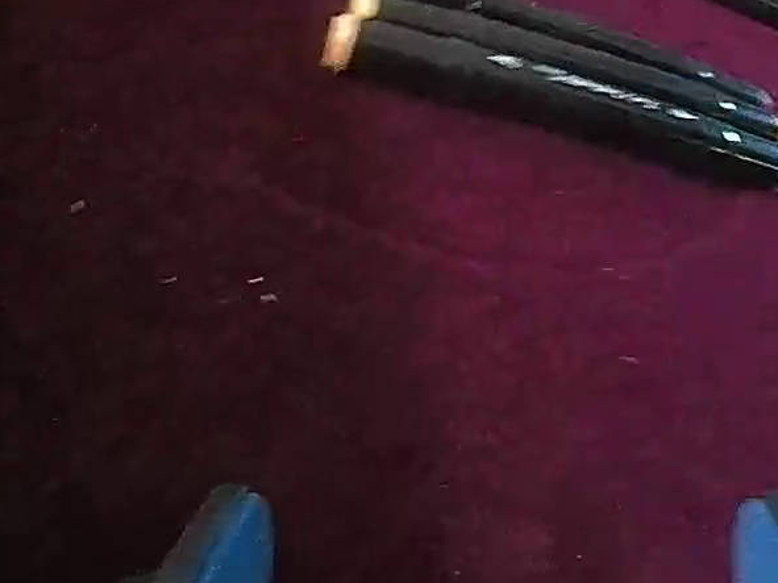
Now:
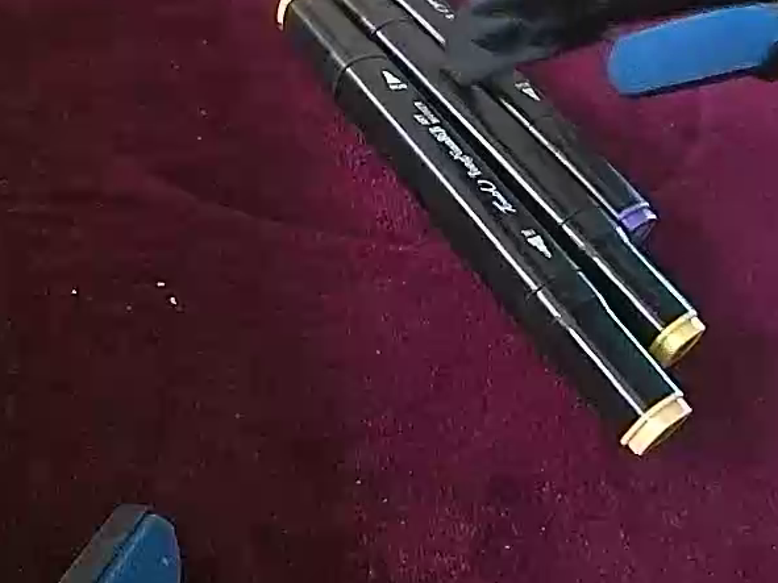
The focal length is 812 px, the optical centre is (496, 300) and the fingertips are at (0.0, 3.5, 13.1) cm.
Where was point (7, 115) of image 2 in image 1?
[102, 98]
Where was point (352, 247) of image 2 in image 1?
[441, 257]
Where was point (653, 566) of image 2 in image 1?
out of view
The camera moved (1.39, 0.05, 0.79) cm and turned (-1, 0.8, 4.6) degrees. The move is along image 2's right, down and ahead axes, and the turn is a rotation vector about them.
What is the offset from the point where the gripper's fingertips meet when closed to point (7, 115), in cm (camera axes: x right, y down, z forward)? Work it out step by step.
Match in image 1: (102, 98)
Lens distortion: too large to triangulate
Estimated depth ≈ 15.0 cm
Right of the camera ≈ -10.7 cm
Down from the camera ≈ -4.0 cm
From the fingertips = (right, down, depth) − fingertips = (-10.7, -4.0, 15.0) − (0.0, 3.5, 13.1) = (-10.7, -7.5, 1.9) cm
Between the fingers? no
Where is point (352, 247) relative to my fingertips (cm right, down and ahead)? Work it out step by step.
Match in image 1: (441, 257)
Lens distortion: small
Without the rotation = (441, 257) rotated by (1, -0.8, -4.6) degrees = (426, 248)
Parallax in x = 426 − 352 = 74 px
Pixels from centre = 426 − 496 = -70 px
Depth = (focal length × move right − pixels from centre × move ahead) ÷ parallax = (812 × 1.39 − (-70) × 0.79) ÷ 74 = (1128.68 − (-55.3)) ÷ 74 = 1183.98 ÷ 74 = 16.0 cm
Right of the camera = (x − centre x) × depth ÷ focal length = (352 − 496) × 16.0 ÷ 812 = -2.8 cm
Down from the camera = (y − centre y) × depth ÷ focal length = (247 − 300) × 16.0 ÷ 812 = -1.0 cm
From the fingertips = (right, down, depth) − fingertips = (-2.8, -1.0, 16.0) − (0.0, 3.5, 13.1) = (-2.8, -4.5, 2.9) cm
Between the fingers? no
